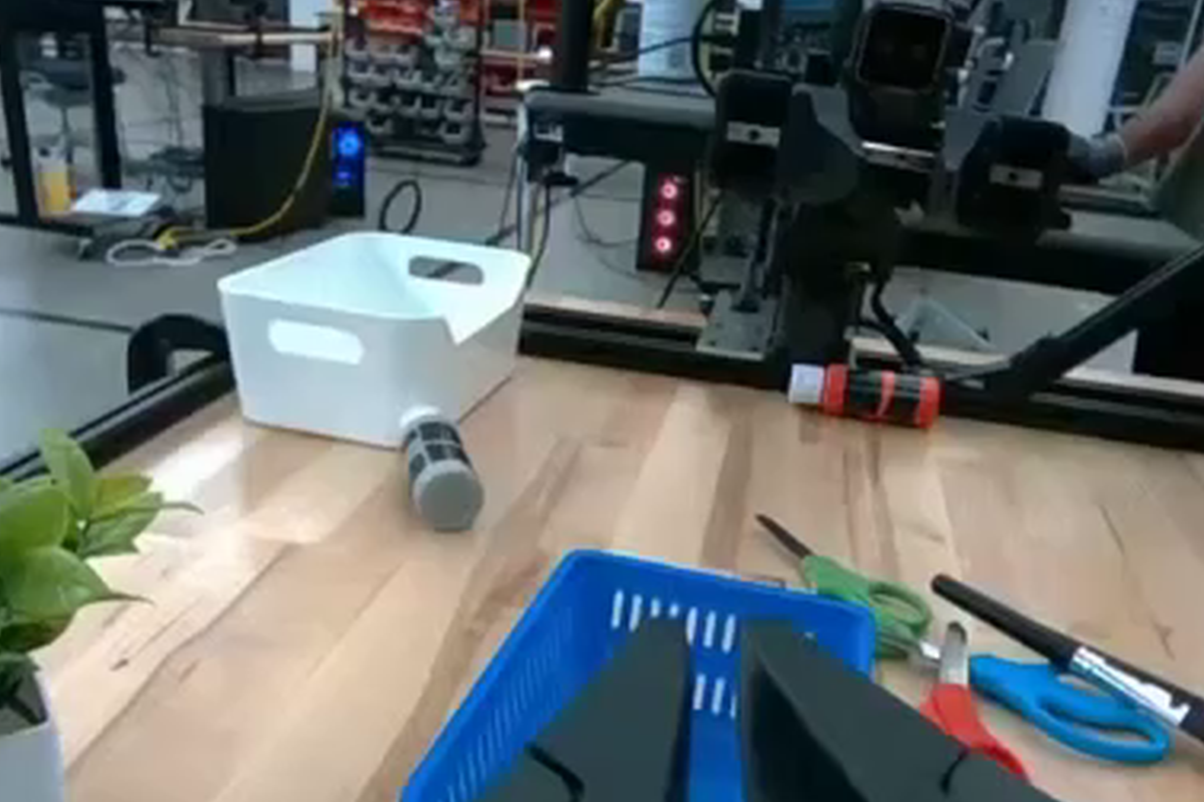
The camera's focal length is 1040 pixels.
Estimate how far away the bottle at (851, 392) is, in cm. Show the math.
Physical span ≈ 9.9 cm
Edges: (789, 386), (935, 402)
Apparent span = √((935 − 789)² + (402 − 386)²) = 147 px
Depth = focal length × physical span / apparent span = 1040 × 9.9 / 147 = 70.0 cm
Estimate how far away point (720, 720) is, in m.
0.388
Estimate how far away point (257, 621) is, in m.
0.429
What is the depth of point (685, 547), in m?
0.520
